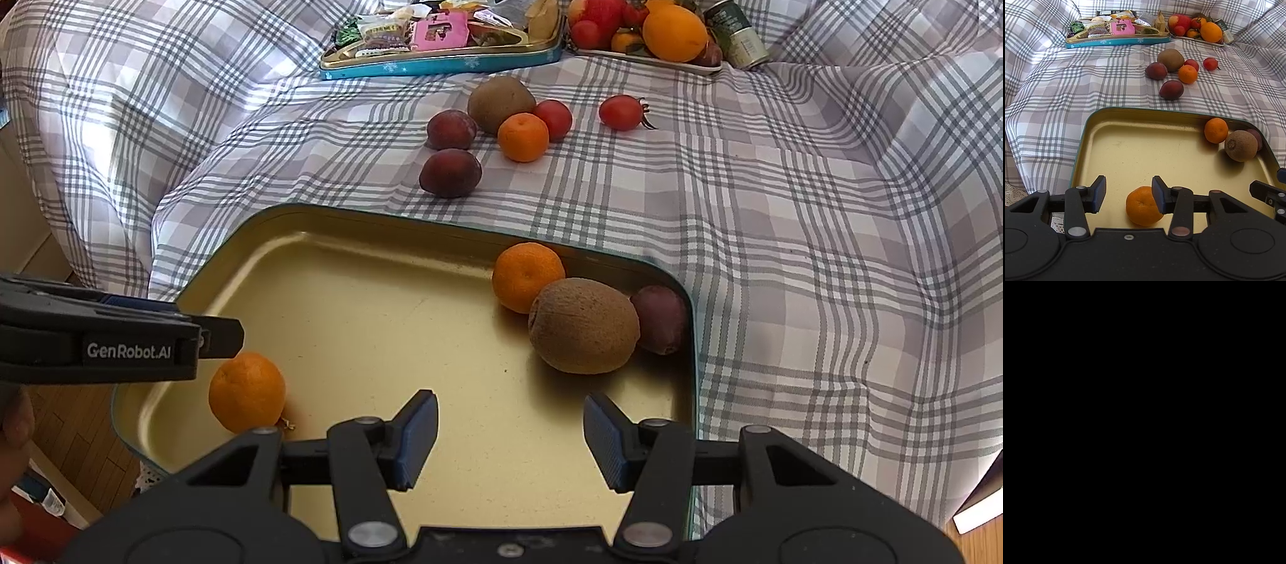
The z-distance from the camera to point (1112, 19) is 48 cm.
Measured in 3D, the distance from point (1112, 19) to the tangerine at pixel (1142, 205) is 57 cm.
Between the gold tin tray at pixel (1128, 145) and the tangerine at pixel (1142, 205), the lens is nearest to the tangerine.
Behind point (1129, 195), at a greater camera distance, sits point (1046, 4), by 16 cm.
